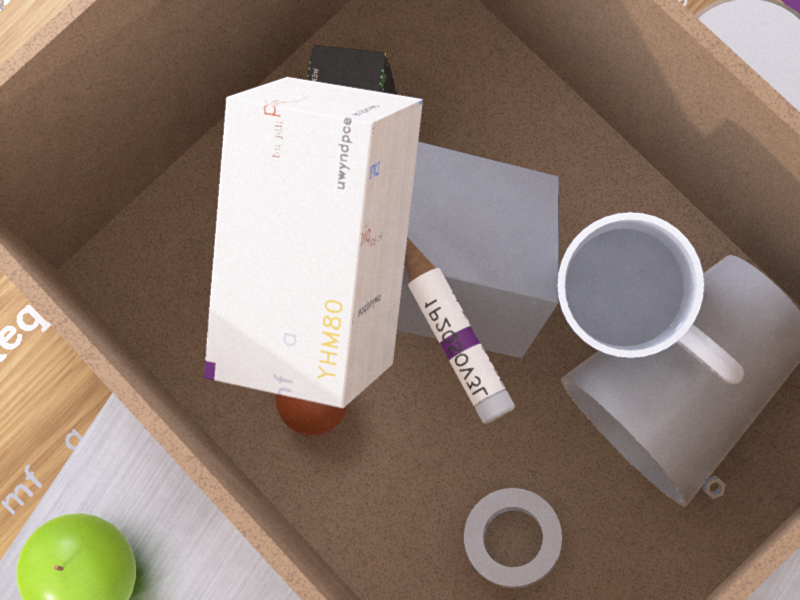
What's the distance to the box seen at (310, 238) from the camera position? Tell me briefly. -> Looks like 29.8 inches.
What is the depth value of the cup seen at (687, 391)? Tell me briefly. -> Looks like 34.1 inches.
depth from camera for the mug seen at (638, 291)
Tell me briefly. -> Estimated at 34.5 inches.
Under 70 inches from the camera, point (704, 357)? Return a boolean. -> true
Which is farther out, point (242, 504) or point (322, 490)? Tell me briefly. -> point (322, 490)
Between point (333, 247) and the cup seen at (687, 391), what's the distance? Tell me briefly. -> 8.5 inches
